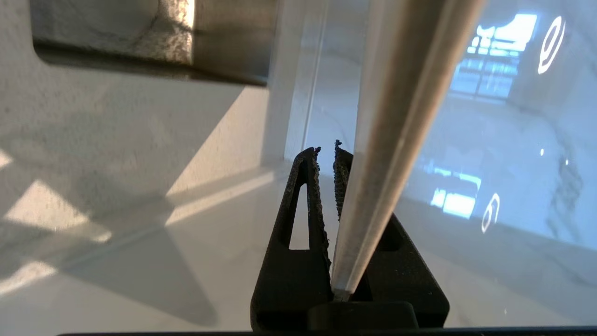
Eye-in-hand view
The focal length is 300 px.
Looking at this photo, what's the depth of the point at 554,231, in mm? Maybe 495 mm.
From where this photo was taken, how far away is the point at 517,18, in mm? Roughly 491 mm from the viewpoint.
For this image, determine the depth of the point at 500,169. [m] Close to 0.515 m.
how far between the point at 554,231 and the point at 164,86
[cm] About 62.7 cm apart.
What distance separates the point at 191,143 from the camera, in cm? Somewhere near 39.6 cm.
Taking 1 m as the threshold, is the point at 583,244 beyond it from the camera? No
